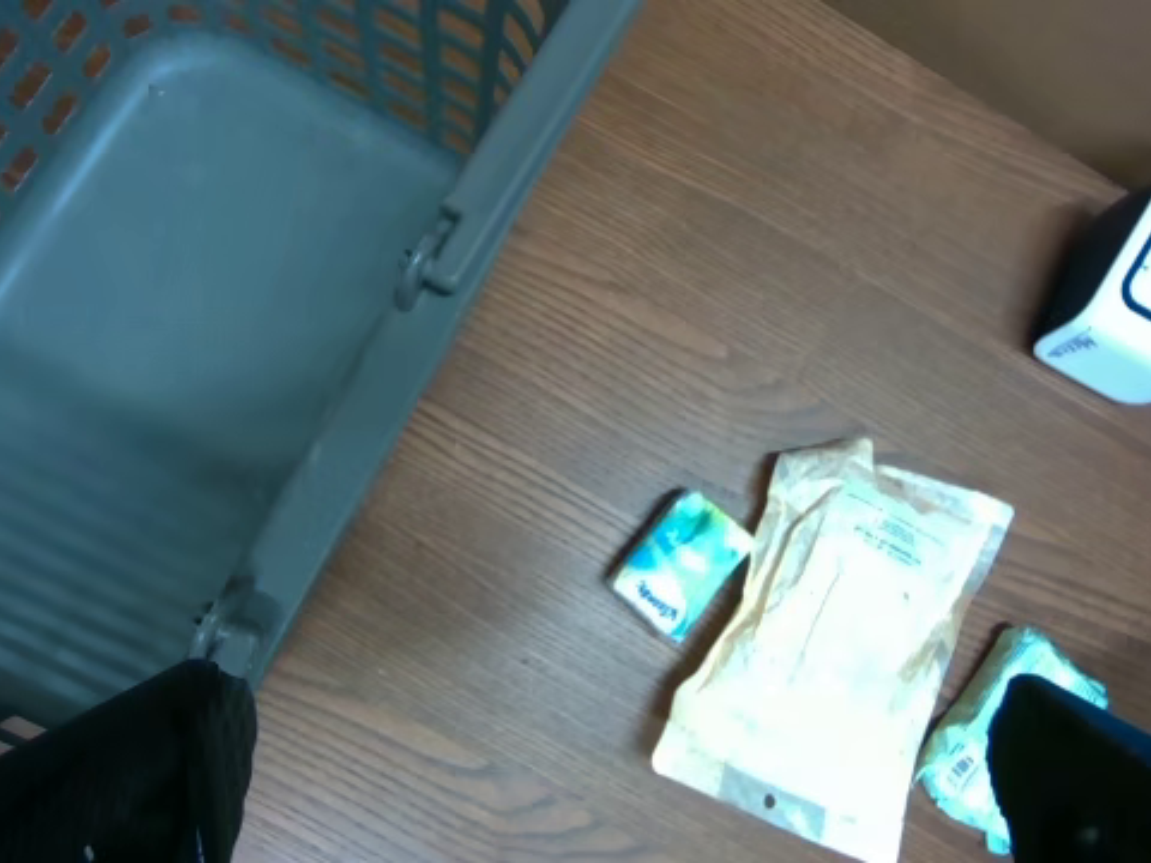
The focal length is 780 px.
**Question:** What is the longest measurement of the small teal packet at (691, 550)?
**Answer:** 7.3 cm

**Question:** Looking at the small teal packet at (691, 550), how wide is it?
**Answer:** 5.0 cm

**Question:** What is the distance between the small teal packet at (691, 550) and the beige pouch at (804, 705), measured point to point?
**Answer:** 10.8 cm

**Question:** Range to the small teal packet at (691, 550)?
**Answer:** 44.0 cm

